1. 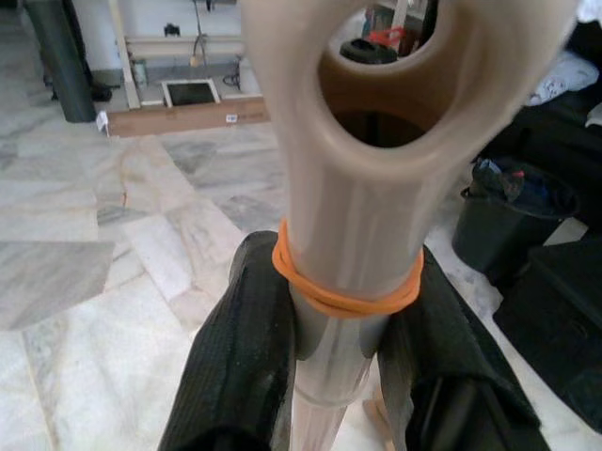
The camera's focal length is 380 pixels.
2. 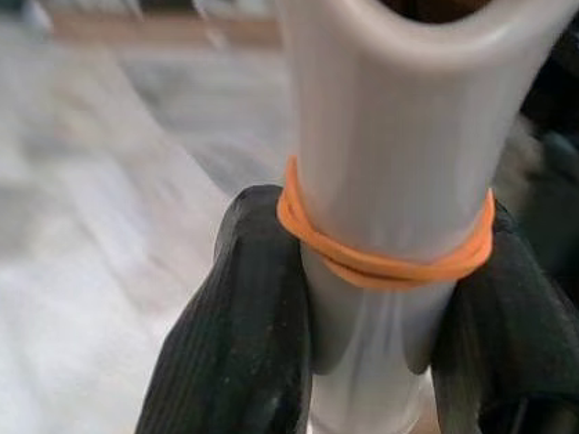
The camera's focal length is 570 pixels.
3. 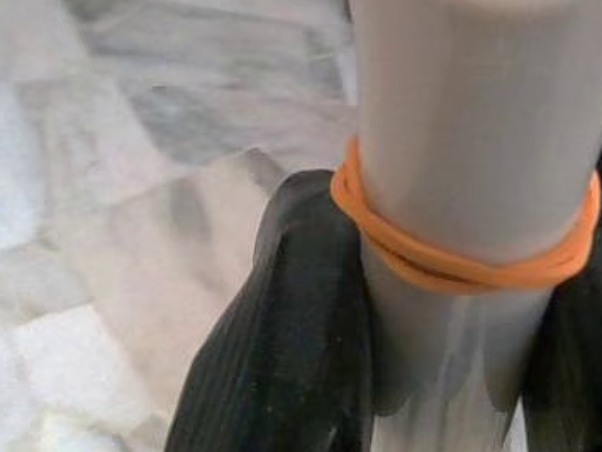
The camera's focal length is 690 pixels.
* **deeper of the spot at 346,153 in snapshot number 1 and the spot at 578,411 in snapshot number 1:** the spot at 578,411 in snapshot number 1
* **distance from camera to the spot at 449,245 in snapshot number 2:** 6.0 centimetres
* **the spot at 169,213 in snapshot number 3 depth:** 111.8 centimetres
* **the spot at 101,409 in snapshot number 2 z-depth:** 90.8 centimetres
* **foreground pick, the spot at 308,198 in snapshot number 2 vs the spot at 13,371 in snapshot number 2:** the spot at 308,198 in snapshot number 2
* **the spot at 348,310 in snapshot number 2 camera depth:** 7.2 centimetres
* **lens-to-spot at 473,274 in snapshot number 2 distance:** 7.5 centimetres
